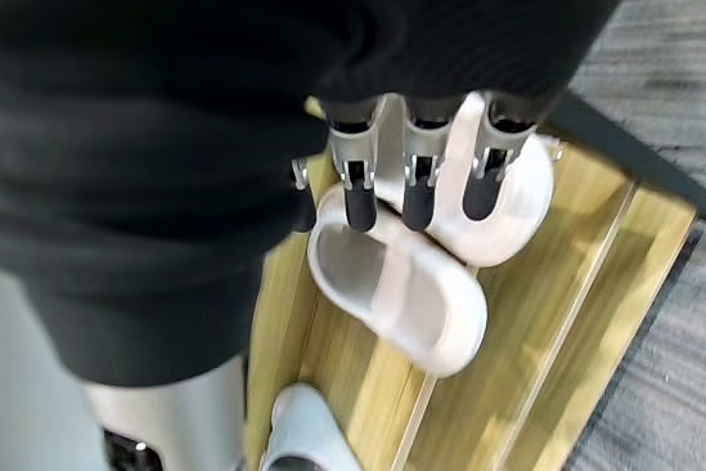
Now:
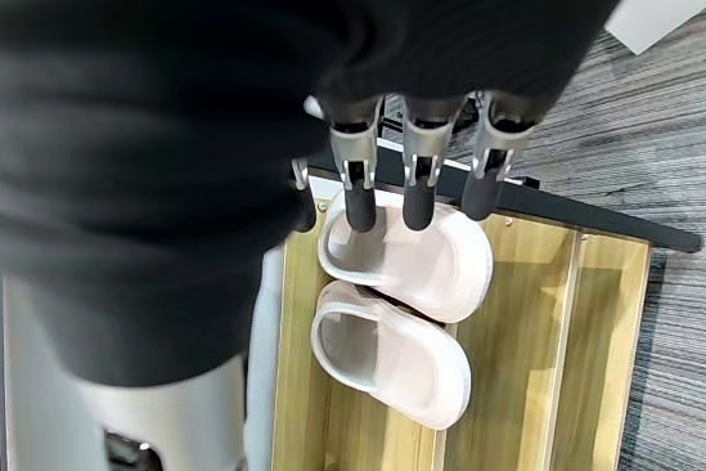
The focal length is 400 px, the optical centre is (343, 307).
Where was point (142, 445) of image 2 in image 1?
on the gripper
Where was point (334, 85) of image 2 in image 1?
on the gripper
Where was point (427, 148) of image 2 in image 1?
on the gripper
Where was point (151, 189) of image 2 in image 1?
on the gripper
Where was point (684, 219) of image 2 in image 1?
out of view
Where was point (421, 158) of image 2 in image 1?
on the gripper
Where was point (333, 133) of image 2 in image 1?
on the gripper
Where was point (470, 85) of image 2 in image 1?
on the gripper
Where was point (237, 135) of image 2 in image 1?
on the gripper
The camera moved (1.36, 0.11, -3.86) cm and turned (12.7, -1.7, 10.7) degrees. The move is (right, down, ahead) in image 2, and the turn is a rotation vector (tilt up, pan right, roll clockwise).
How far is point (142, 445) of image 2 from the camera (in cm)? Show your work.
In image 1: it moves with the camera, so can't triangulate
Depth by eye ≈ 5.1 cm
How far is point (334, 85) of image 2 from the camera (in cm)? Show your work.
In image 1: it moves with the camera, so can't triangulate
Depth by eye ≈ 7.4 cm
